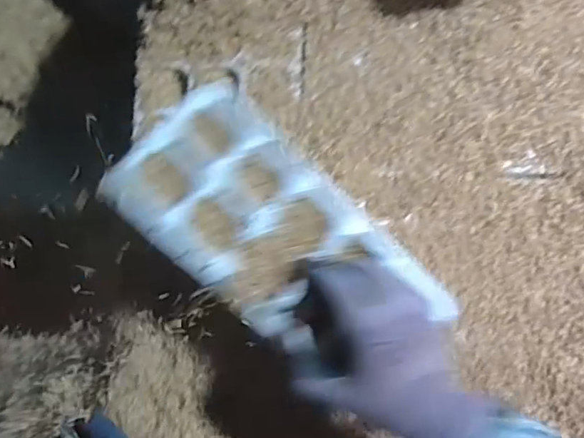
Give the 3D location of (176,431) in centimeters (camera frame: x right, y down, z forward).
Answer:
(-11.2, 20.6, 52.3)

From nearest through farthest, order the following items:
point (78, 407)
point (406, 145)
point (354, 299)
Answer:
1. point (354, 299)
2. point (78, 407)
3. point (406, 145)

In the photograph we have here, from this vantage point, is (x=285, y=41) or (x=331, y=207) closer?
(x=331, y=207)

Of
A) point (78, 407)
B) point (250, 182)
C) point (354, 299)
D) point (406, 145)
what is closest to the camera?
point (354, 299)

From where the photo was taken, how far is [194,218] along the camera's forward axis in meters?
0.443

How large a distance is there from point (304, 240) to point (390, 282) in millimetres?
80

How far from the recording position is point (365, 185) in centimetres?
57.1

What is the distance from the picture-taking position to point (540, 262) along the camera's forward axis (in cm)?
56.2

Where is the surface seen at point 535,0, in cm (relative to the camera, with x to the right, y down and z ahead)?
(26.0, -23.3, 58.8)

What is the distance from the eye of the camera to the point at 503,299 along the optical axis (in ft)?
1.821

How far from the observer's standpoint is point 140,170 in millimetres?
431

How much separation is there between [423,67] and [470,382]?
0.330m

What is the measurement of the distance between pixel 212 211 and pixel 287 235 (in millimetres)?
66

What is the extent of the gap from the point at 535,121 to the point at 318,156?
232 mm

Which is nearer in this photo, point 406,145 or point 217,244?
point 217,244

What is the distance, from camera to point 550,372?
0.542 metres

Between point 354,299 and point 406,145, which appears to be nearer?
point 354,299

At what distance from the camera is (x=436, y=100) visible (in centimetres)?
58.4

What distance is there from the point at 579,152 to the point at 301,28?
321 mm

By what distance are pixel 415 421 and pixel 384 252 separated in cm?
14.1

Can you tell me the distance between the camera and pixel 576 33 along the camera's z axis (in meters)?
0.594

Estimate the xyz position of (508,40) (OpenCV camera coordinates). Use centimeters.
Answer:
(23.1, -19.1, 58.8)

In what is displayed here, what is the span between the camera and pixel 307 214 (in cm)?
45.8
